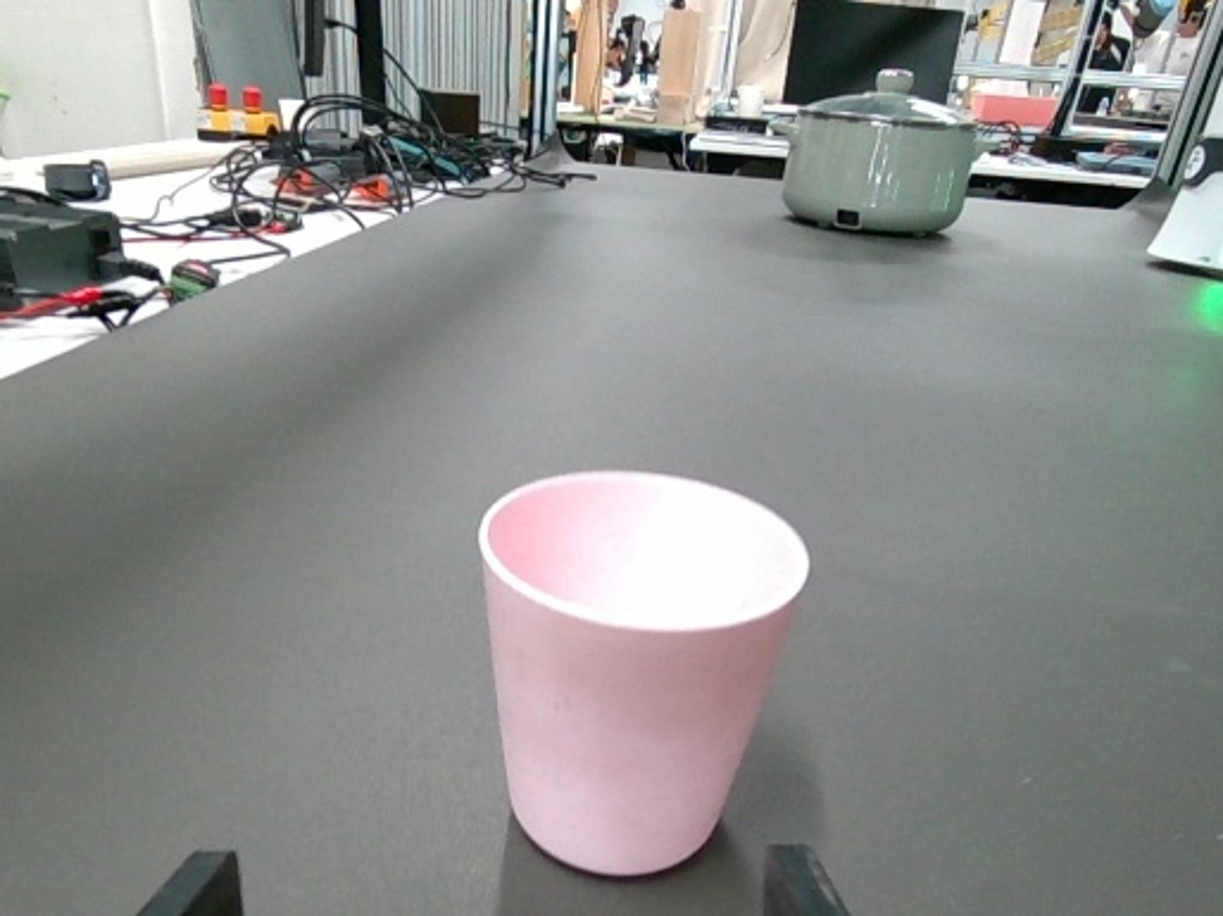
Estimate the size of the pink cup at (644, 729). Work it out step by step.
Real size ~ 10.0 cm
Opposite edges: (644, 474), (644, 871)
Apparent size = 871 - 474 = 397 px
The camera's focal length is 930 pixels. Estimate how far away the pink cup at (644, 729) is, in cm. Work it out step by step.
Depth = focal length * real size / apparent size = 930 * 10.0 / 397 = 23.4 cm
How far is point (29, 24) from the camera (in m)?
2.46
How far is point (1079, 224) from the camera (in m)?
1.46
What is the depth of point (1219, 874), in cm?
24.3
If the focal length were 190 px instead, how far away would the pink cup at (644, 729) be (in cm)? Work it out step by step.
Depth = focal length * real size / apparent size = 190 * 10.0 / 397 = 4.8 cm
